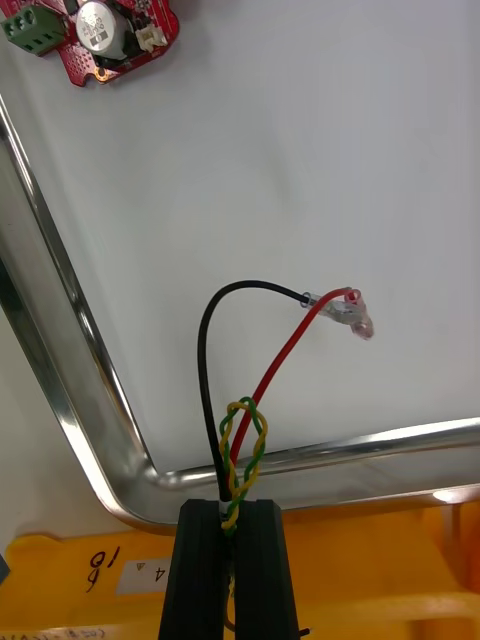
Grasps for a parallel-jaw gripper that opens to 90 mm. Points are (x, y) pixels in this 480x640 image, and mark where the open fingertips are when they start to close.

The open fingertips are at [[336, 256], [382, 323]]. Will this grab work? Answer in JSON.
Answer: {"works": false, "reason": "slips"}

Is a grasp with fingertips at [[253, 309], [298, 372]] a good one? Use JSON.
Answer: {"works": true}

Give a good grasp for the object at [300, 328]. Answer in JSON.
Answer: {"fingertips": [[233, 316], [402, 326]]}

